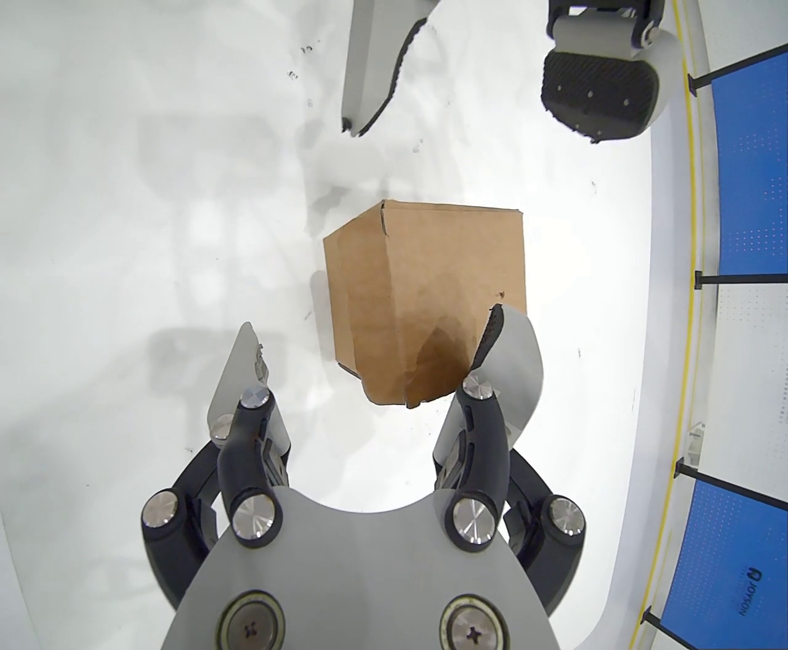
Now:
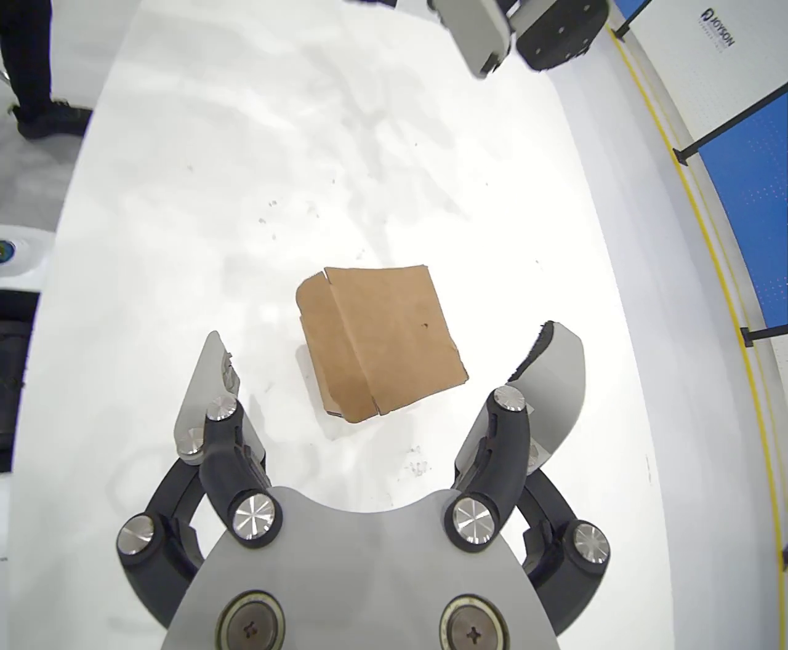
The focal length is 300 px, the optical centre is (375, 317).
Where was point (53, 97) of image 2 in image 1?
out of view
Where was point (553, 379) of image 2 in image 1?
moved
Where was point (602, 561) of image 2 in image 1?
on the gripper
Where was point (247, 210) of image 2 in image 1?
[269, 55]
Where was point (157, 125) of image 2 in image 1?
out of view
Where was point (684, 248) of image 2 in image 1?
[671, 186]
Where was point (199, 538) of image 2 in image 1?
hidden
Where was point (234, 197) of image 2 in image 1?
[248, 31]
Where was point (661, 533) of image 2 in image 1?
[630, 451]
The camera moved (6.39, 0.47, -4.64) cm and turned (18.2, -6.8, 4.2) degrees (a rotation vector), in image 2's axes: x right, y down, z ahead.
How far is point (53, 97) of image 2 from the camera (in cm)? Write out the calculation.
Same point in image 1: out of view, so can't triangulate
Estimated depth ≈ 83.1 cm
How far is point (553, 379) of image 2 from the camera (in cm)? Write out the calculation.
Same point in image 1: it moved, so can't triangulate
Estimated depth ≈ 7.8 cm
